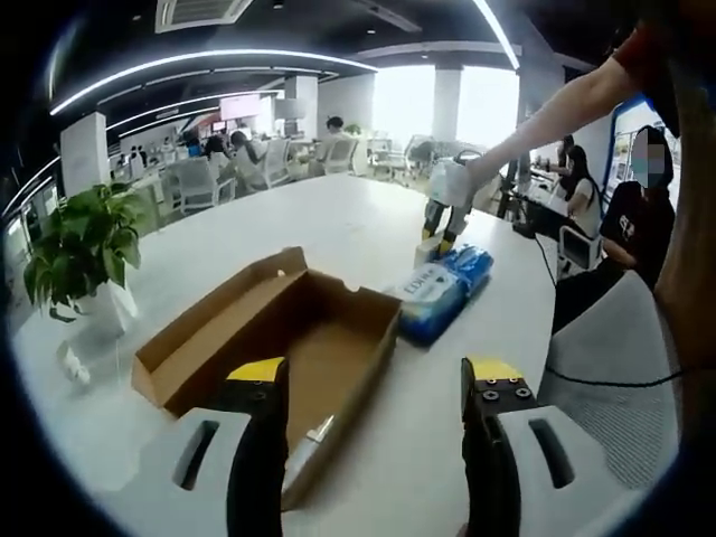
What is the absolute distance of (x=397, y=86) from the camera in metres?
4.213

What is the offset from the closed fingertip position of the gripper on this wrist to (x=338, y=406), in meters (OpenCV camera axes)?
(-0.034, 0.131, 0.127)

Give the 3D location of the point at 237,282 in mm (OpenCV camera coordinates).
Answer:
(-241, 42, 390)

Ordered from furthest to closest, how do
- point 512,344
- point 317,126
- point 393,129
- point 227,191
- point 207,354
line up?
point 317,126
point 393,129
point 227,191
point 512,344
point 207,354

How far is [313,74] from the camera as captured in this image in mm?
4781

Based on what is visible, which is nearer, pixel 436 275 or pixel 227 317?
pixel 227 317

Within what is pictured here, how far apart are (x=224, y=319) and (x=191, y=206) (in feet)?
7.690

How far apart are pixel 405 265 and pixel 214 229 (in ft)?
2.027

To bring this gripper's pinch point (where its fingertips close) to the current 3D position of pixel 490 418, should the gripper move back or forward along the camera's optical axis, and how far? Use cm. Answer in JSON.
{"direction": "back", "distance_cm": 6.5}

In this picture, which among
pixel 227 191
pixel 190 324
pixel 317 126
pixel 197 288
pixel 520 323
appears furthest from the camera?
pixel 317 126

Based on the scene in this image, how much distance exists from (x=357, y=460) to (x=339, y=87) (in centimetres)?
674.1

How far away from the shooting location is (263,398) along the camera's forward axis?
7.0 cm

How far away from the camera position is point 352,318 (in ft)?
1.156

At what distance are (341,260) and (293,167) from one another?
2.599 meters

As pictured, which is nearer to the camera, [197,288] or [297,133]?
[197,288]

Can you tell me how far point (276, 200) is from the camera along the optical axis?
888mm

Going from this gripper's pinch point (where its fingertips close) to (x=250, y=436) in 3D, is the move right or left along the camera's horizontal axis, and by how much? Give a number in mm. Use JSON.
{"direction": "left", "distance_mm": 32}

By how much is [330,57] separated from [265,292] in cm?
558.2

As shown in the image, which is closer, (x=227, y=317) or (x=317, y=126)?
(x=227, y=317)

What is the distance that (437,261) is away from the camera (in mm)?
453

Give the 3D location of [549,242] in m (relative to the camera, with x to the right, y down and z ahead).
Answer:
(0.665, -0.064, 0.681)

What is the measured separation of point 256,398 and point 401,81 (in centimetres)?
571.2

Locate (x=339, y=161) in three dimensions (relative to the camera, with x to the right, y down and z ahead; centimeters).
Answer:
(-36.6, -125.2, 284.4)

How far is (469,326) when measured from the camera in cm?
37.5

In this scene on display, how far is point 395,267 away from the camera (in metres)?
0.520

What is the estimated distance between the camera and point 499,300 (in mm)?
431

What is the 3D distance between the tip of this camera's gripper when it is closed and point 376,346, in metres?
0.226
